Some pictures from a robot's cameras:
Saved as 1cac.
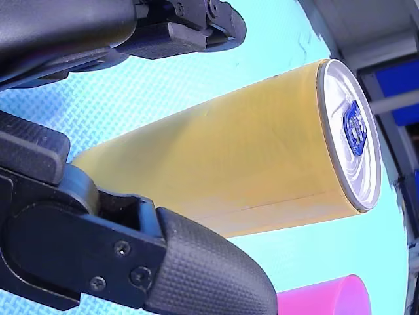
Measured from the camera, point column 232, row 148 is eighteen centimetres away.
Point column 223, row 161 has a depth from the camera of nineteen centimetres.
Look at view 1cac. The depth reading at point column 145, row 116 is thirty-six centimetres.
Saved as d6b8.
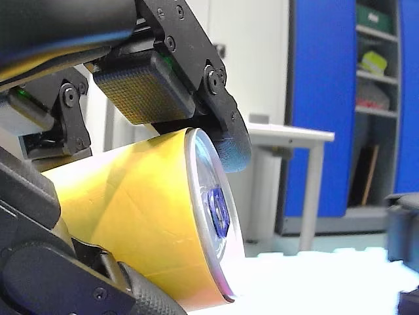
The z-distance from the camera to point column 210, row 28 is two hundred thirty-seven centimetres.
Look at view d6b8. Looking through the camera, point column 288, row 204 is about two hundred sixty centimetres away.
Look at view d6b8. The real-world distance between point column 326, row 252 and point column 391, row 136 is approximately one hundred twenty-five centimetres.
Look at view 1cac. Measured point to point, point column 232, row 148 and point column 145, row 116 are nineteen centimetres apart.
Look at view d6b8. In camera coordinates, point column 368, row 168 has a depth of three hundred seventeen centimetres.
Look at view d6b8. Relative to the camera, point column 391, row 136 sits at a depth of three hundred three centimetres.
